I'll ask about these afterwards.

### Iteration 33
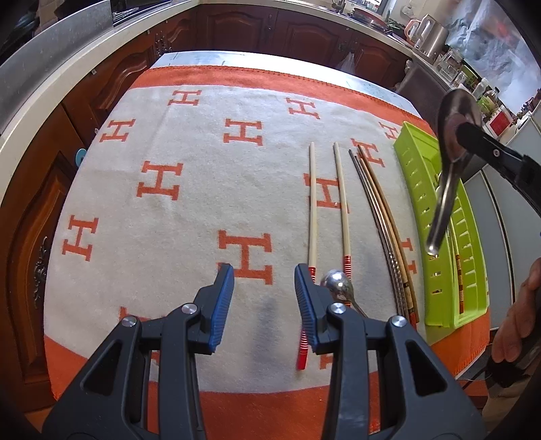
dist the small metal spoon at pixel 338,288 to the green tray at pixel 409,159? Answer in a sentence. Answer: The estimated distance from the green tray at pixel 409,159 to the small metal spoon at pixel 338,288 is 0.219 meters.
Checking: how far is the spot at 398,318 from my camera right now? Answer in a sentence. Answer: The z-distance from the camera to the spot at 398,318 is 0.064 meters.
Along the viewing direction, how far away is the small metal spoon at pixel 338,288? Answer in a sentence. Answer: From where the picture was taken, the small metal spoon at pixel 338,288 is about 0.167 meters away.

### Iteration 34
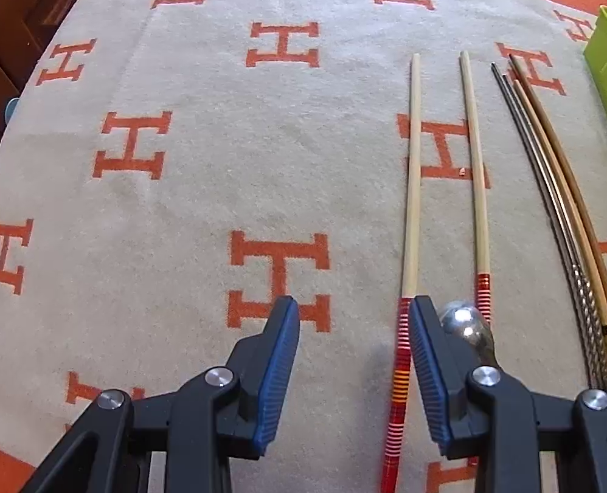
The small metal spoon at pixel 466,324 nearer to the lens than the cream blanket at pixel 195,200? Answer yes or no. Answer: Yes.
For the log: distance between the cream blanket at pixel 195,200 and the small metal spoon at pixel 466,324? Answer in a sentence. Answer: The vector from the cream blanket at pixel 195,200 to the small metal spoon at pixel 466,324 has a length of 0.142 meters.
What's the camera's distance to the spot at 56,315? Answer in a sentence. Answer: Along the camera's viewing axis, the spot at 56,315 is 0.165 meters out.
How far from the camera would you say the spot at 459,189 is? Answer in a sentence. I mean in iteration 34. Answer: The camera sees the spot at 459,189 at a depth of 0.178 meters.

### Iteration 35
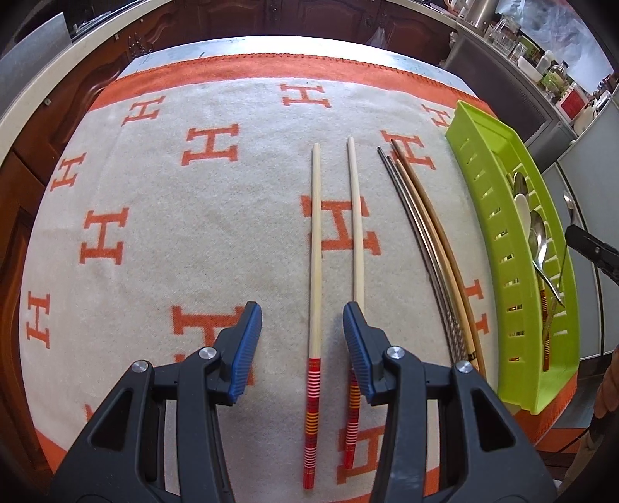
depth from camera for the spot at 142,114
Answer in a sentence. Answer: From where the picture was taken, the spot at 142,114 is about 0.180 meters away.

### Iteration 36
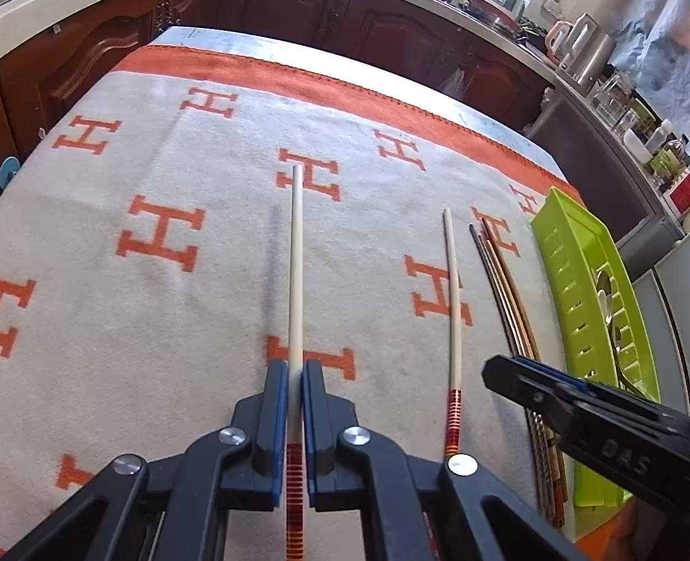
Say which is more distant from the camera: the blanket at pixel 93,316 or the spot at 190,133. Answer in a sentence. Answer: Out of the blanket at pixel 93,316 and the spot at 190,133, the one further from the camera is the spot at 190,133.
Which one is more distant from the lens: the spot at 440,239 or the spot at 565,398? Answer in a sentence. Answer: When the spot at 440,239 and the spot at 565,398 are compared by camera distance, the farther is the spot at 440,239.
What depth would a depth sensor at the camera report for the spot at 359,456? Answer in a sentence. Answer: The depth at the spot at 359,456 is 0.076 meters.
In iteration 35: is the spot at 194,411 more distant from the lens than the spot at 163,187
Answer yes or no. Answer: No.

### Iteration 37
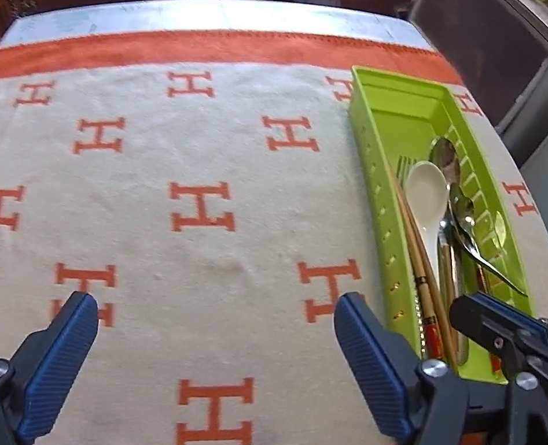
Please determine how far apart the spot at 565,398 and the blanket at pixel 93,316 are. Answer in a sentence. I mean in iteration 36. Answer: The blanket at pixel 93,316 lies at a distance from the spot at 565,398 of about 0.221 meters.
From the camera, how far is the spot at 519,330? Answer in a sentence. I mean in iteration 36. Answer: The spot at 519,330 sits 0.229 meters from the camera.
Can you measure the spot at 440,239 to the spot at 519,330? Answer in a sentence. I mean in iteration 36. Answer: The spot at 440,239 and the spot at 519,330 sit about 0.091 meters from each other.
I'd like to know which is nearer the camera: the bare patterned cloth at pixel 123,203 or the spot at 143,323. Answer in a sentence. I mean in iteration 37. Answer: Checking the bare patterned cloth at pixel 123,203 against the spot at 143,323, the one with less depth is the spot at 143,323.
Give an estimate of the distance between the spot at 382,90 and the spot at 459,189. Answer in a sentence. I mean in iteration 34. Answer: Between the spot at 382,90 and the spot at 459,189, the distance is 0.074 meters.
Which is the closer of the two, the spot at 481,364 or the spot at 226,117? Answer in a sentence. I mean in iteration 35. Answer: Between the spot at 226,117 and the spot at 481,364, the nearer to the camera turns out to be the spot at 481,364.
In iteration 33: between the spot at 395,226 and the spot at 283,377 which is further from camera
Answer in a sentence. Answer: Of the two, the spot at 395,226 and the spot at 283,377, the farther is the spot at 395,226.
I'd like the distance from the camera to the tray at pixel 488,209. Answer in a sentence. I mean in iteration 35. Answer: The range from the camera to the tray at pixel 488,209 is 0.162 meters.
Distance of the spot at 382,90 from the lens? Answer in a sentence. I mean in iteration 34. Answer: Looking through the camera, the spot at 382,90 is about 0.199 meters away.
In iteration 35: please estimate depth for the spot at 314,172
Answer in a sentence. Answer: The camera sees the spot at 314,172 at a depth of 0.168 meters.
